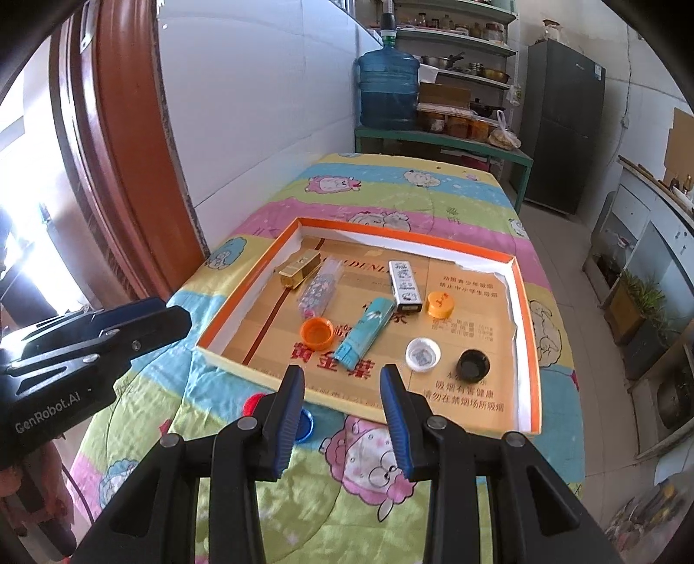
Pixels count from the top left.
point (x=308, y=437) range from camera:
18.7 cm.
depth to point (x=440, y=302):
25.7 cm.
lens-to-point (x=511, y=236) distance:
38.4 cm.
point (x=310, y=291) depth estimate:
26.5 cm.
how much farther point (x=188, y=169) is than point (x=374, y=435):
9.6 cm.
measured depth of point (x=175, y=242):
30.2 cm.
